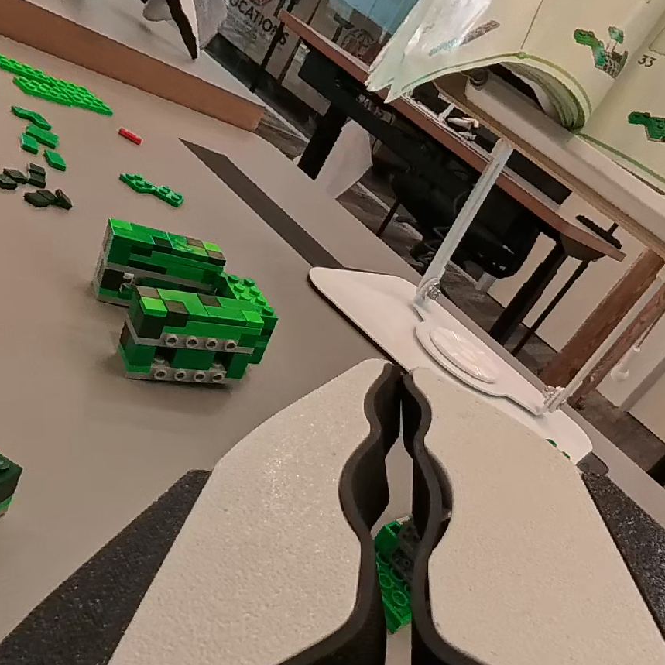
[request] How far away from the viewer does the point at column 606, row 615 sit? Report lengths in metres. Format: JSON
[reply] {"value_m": 0.066}
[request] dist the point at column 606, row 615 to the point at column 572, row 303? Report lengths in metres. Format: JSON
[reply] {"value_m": 3.953}
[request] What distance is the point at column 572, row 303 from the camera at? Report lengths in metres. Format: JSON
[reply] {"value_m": 3.730}
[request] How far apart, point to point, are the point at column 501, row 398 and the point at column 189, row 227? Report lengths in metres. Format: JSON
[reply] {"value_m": 0.242}
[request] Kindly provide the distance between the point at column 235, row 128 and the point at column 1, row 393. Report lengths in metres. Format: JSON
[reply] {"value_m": 0.555}
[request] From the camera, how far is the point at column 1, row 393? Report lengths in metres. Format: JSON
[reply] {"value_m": 0.212}
